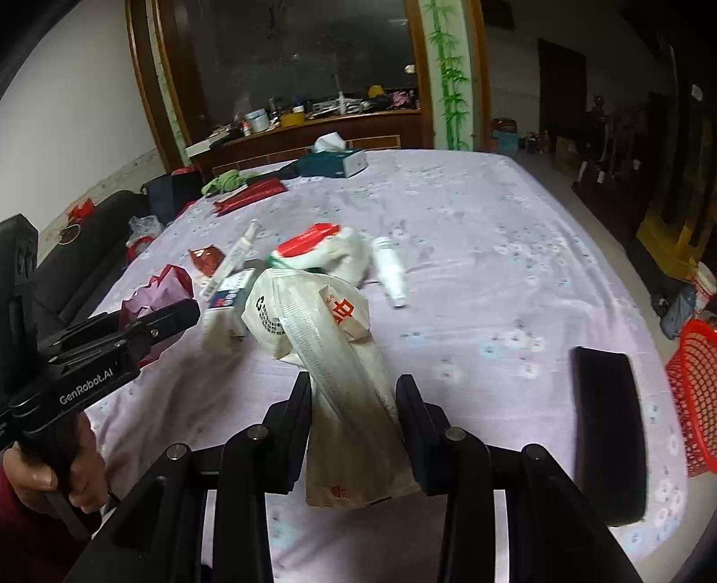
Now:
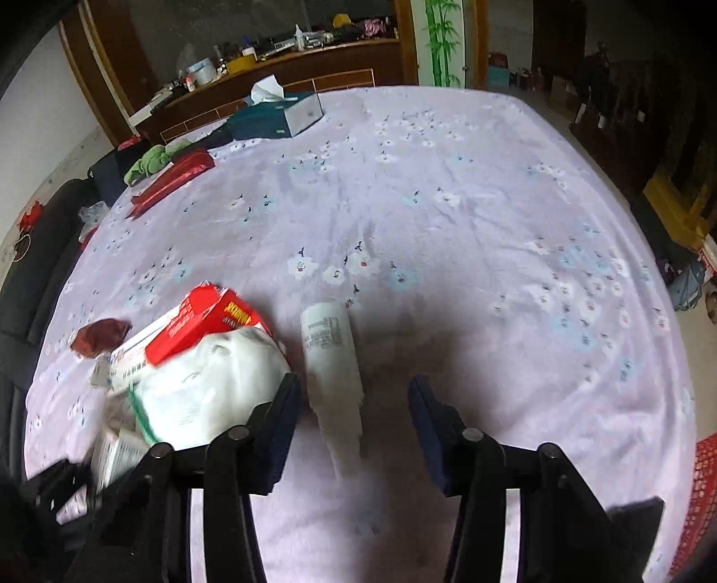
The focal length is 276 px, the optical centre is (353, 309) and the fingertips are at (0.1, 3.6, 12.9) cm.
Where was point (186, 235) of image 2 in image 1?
[276, 224]
